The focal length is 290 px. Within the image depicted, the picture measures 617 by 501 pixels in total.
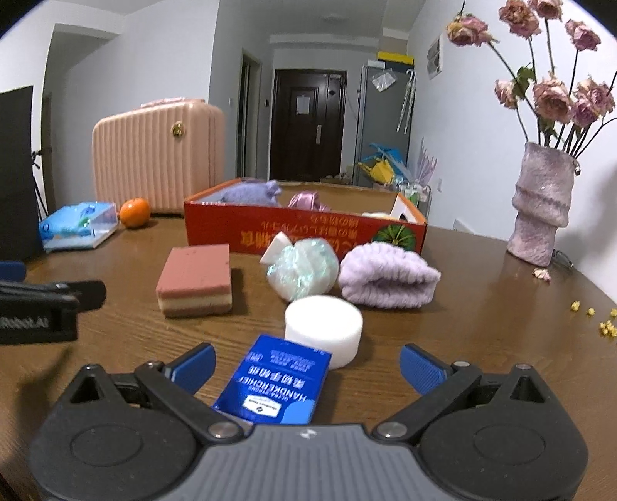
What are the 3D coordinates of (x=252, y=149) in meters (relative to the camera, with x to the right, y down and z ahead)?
(-0.801, -1.790, 3.666)

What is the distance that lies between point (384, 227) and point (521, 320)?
0.21m

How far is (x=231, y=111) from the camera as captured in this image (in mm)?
2851

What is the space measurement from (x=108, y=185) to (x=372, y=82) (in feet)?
9.27

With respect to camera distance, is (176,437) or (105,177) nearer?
(176,437)

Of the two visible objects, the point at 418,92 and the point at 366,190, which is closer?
the point at 366,190

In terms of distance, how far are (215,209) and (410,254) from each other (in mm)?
251

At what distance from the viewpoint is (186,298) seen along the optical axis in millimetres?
242

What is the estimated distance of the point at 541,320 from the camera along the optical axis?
0.907ft

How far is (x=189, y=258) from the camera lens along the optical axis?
0.29 metres

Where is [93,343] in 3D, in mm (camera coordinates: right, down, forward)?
(-195, 59, 201)

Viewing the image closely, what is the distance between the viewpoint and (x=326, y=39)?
128.25 inches

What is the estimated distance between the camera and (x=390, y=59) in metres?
2.33

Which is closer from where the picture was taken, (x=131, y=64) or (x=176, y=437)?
(x=176, y=437)

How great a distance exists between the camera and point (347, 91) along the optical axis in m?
3.85

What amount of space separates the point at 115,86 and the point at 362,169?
300.4 centimetres

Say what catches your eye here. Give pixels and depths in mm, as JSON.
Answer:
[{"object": "brown wooden table", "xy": [482, 308], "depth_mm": 299}, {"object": "blue handkerchief packet", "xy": [276, 380], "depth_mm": 162}, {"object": "white foam cylinder", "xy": [324, 328], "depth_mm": 204}, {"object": "red cardboard box", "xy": [305, 227], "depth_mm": 357}]

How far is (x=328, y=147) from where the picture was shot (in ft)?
14.31
